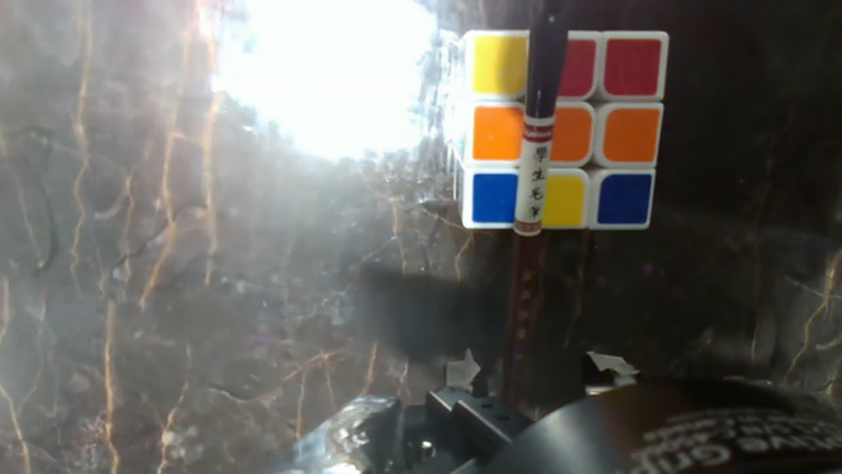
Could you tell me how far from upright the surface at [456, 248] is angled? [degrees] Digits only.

90

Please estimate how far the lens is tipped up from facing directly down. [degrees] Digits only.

16

